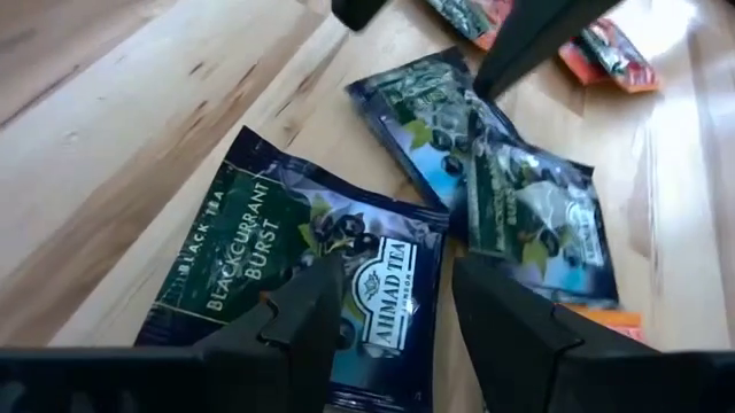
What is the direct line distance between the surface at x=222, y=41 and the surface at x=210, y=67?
1.1 centimetres
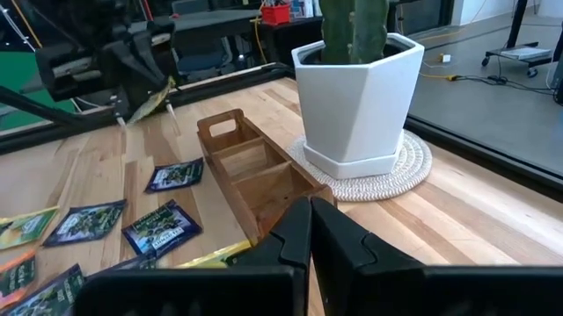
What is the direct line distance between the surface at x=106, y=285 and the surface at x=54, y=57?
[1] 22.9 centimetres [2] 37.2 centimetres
[2]
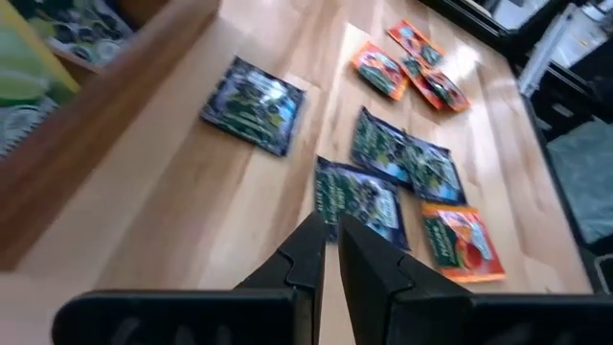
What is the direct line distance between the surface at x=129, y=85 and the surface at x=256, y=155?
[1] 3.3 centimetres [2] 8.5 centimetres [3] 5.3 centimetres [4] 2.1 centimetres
[2]
